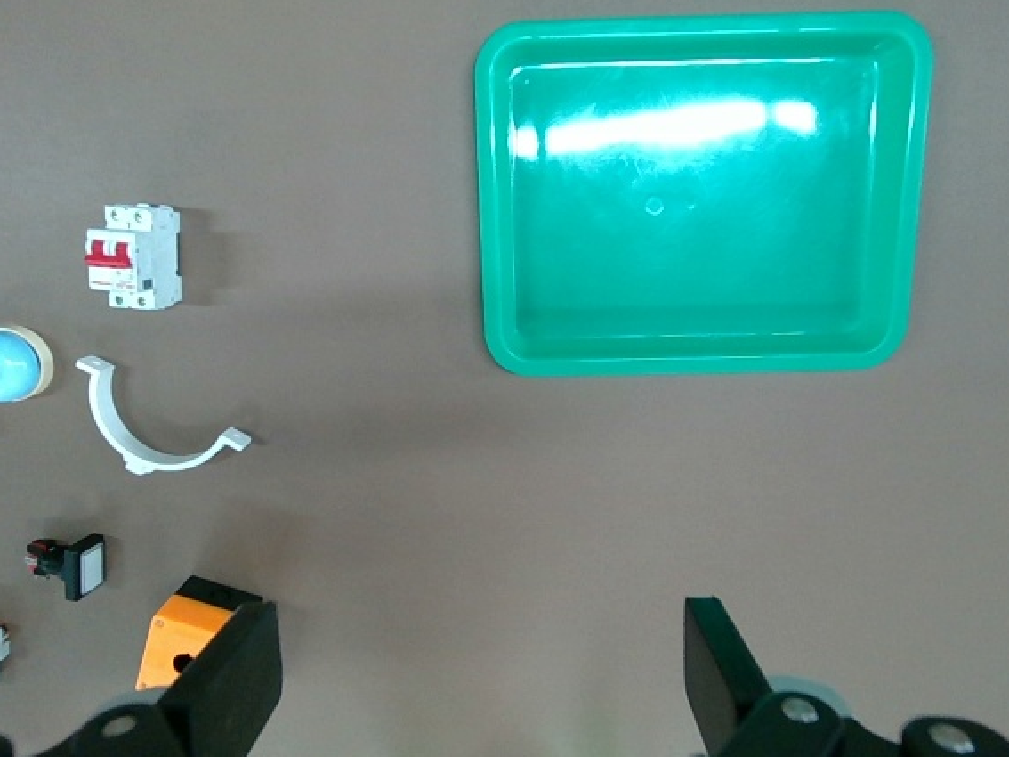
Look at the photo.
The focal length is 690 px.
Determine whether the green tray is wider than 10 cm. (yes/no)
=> yes
